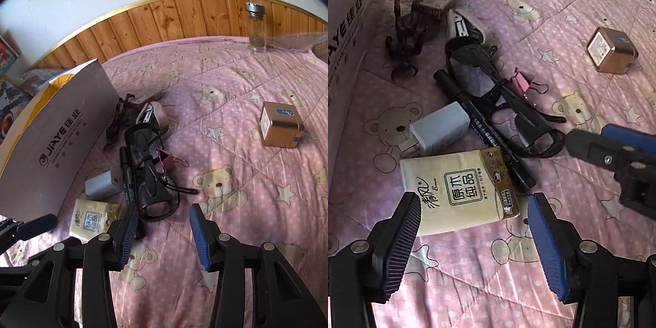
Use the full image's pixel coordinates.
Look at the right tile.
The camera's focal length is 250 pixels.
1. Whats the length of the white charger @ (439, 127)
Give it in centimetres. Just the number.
6.0
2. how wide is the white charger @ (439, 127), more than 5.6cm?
No.
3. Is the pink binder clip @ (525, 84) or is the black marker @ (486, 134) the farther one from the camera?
pink binder clip
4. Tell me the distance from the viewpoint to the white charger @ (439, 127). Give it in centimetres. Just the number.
18.5
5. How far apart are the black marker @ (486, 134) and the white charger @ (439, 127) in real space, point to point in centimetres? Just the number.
4.2
